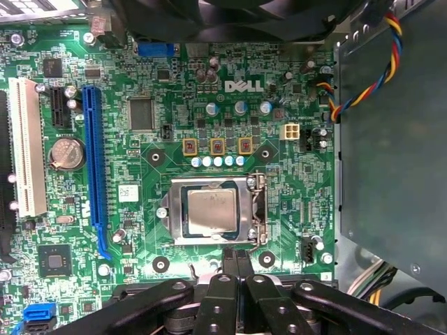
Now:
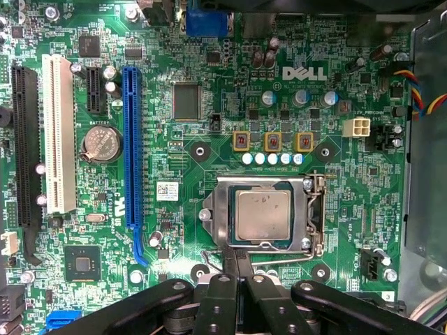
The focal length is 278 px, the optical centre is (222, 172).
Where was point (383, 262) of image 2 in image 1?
[316, 246]
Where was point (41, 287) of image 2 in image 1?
[18, 284]
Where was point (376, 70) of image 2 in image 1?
[305, 81]
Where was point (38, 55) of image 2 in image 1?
[6, 77]
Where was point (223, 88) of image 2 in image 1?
[174, 101]
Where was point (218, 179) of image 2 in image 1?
[172, 180]
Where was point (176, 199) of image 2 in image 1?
[136, 200]
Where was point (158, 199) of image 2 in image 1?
[120, 200]
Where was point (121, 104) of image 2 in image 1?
[83, 118]
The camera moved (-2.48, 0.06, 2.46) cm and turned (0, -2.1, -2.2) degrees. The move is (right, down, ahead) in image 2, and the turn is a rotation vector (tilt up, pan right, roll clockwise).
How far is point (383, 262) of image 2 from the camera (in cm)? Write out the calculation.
In image 1: (316, 246)
Lens distortion: small
Without the rotation = (316, 246) rotated by (0, 2.1, 2.2) degrees = (325, 251)
Disparity in x = 325 - 383 = -58 px
Pixels from centre = 325 - 222 = 103 px
Depth = (focal length * move right - pixels from centre * move ahead) / disparity = (278 * (-2.48) - 103 * 2.46) / (-58) = (-689.44 - 253.38) / (-58) = -942.82 / (-58) = 16.3 cm
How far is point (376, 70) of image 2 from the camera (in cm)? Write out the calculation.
In image 1: (305, 81)
Lens distortion: small
Without the rotation = (305, 81) rotated by (0, 2.1, 2.2) degrees = (320, 83)
Disparity in x = 320 - 376 = -56 px
Pixels from centre = 320 - 222 = 98 px
Depth = (focal length * move right - pixels from centre * move ahead) / disparity = (278 * (-2.48) - 98 * 2.46) / (-56) = (-689.44 - 241.08) / (-56) = -930.52 / (-56) = 16.6 cm
